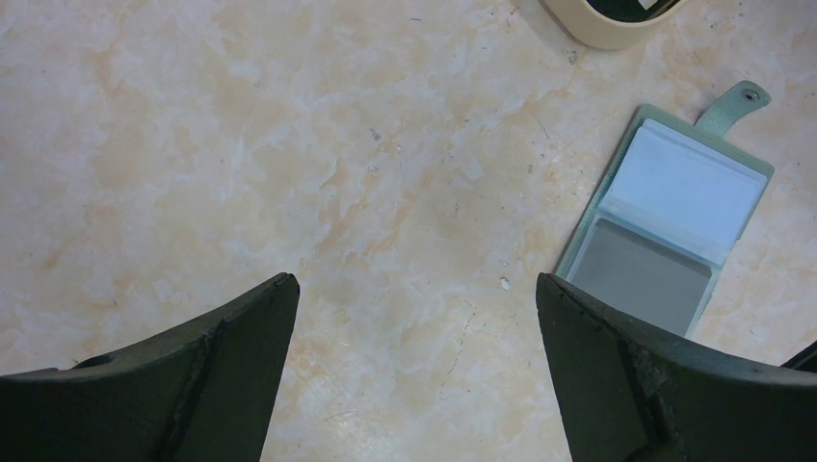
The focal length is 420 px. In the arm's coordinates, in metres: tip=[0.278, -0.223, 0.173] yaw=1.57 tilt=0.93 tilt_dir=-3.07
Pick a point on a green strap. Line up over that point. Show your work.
Green strap: at (747, 96)
Going straight down, the gripper lands at: (436, 269)
Offset right in the image: about 0.200 m
Offset up in the image: about 0.112 m
Image right, in the arm's axes = (cos(yaw), sin(yaw)) = (cos(1.57), sin(1.57)) = (0.001, 1.000)
Image up, in the arm's axes = (-sin(yaw), cos(yaw)) = (-1.000, 0.001)
Move = offset right * image right + offset up * image up = 0.200 * (0.001, 1.000) + 0.112 * (-1.000, 0.001) = (-0.112, 0.200) m
Target = tip + move = (0.278, -0.223) + (-0.112, 0.200) = (0.166, -0.023) m
Length of the move = sqrt((-0.112)^2 + 0.200^2) = 0.229 m
Lined up to begin with (within 0.02 m)? 0.229 >= 0.02, so no
